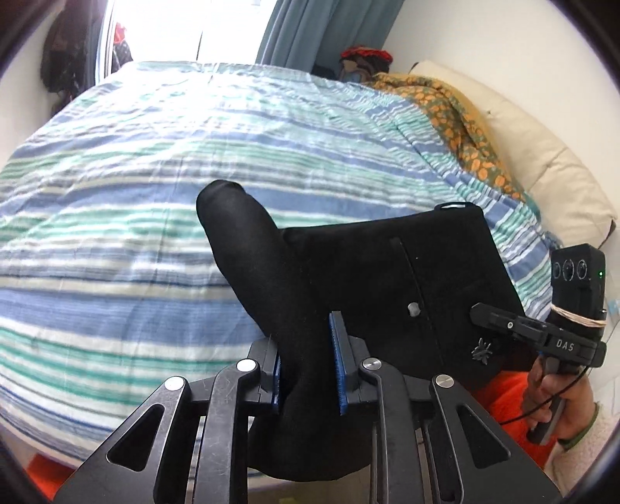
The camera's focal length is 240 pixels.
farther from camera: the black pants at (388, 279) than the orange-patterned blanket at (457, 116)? no
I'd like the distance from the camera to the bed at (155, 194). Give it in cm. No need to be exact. 31 centimetres
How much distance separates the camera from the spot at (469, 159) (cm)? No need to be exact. 78 centimetres
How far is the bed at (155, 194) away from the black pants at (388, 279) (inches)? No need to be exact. 13 inches
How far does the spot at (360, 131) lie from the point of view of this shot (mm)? 792 millimetres
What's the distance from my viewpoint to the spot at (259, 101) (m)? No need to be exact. 0.70 metres
